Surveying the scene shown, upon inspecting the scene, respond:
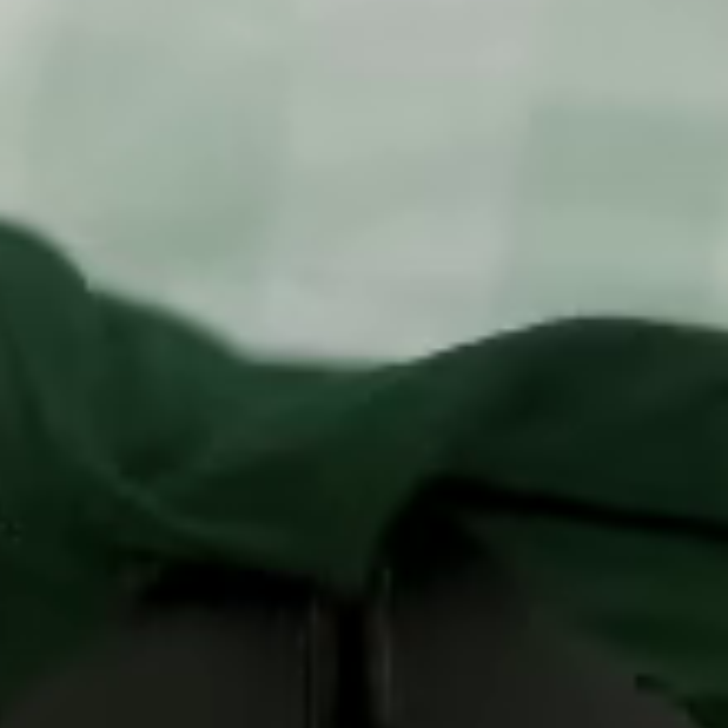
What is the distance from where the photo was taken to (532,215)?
262 millimetres

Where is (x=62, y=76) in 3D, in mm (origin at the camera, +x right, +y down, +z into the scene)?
(-46, -44, 241)

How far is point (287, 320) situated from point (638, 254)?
6.1 centimetres

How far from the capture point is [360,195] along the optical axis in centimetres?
25.5

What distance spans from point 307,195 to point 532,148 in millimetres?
38

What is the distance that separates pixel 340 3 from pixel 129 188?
0.04m

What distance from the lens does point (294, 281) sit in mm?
256

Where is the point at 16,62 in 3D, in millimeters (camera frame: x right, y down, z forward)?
(-53, -46, 239)

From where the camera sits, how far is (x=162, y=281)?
9.92 inches

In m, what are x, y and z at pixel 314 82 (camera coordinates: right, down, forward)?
(-0.008, -0.044, 0.249)

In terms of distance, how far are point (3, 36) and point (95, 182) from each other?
0.03m

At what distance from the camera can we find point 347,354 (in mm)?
261

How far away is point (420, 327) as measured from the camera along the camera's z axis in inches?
10.34

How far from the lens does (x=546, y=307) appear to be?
0.27 metres

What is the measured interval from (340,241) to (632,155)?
5.1 cm

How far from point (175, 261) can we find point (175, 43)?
0.03 m

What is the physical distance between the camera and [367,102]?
252 millimetres

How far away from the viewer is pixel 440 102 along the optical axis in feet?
0.83
